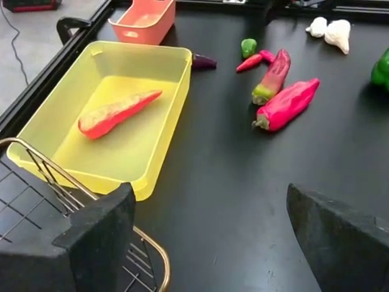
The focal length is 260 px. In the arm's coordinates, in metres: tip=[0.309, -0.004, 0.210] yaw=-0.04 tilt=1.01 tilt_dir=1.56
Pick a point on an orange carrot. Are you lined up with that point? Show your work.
Orange carrot: pixel (117, 113)
Going straight down, the gripper lands at: (206, 290)
Gap right in the image ≈ -0.129 m
Gap up in the image ≈ 0.238 m
Image right, in the arm's axes = (cos(yaw), sin(yaw)) = (cos(-0.04), sin(-0.04)) = (0.999, -0.040)
Image up, in the arm's axes = (-sin(yaw), cos(yaw)) = (0.040, 0.999)
Move = gap right * image right + gap up * image up = -0.129 * (0.999, -0.040) + 0.238 * (0.040, 0.999) = (-0.119, 0.243) m
Goal = tip + move = (0.309, -0.004) + (-0.119, 0.243) = (0.190, 0.239) m
Distance to move = sqrt((-0.119)^2 + 0.243^2) = 0.271 m
Lined up (within 0.02 m)? 0.271 >= 0.02, so no
